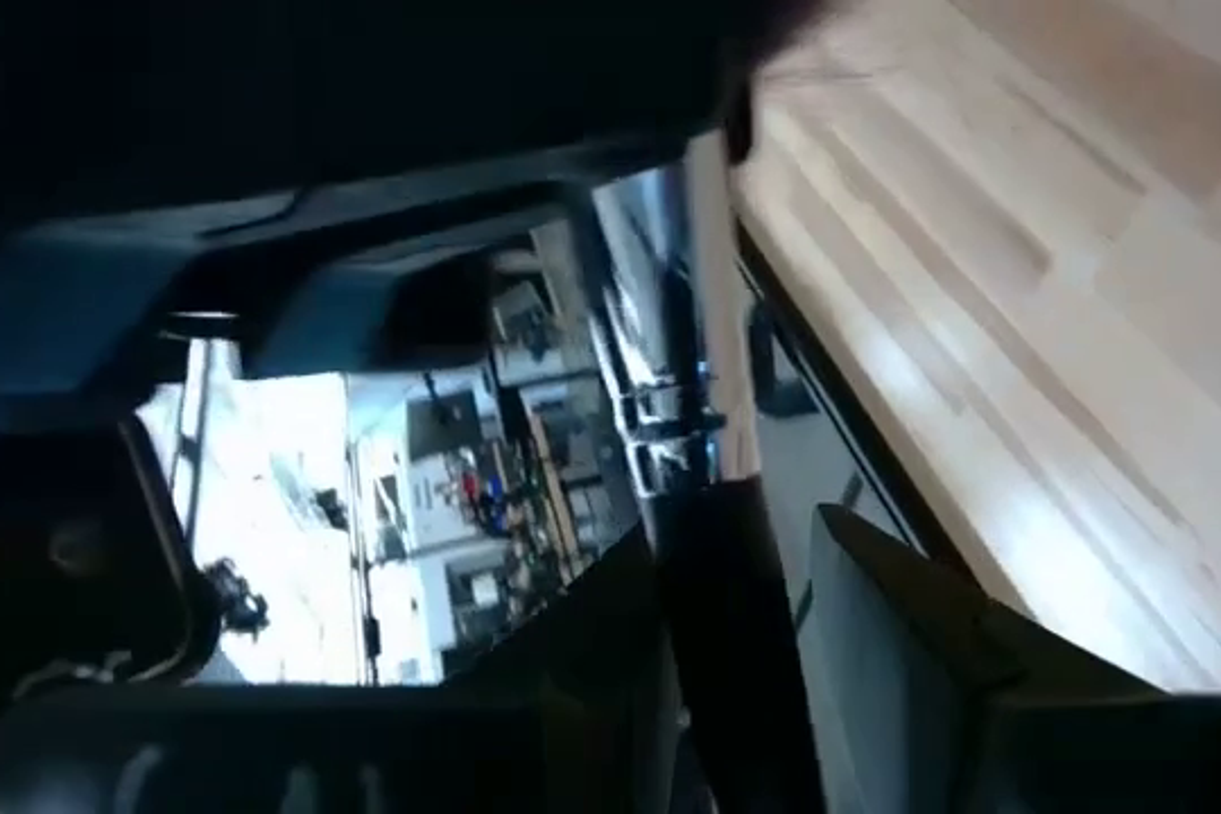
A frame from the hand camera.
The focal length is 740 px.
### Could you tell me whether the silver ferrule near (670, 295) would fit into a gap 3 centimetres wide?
Yes.

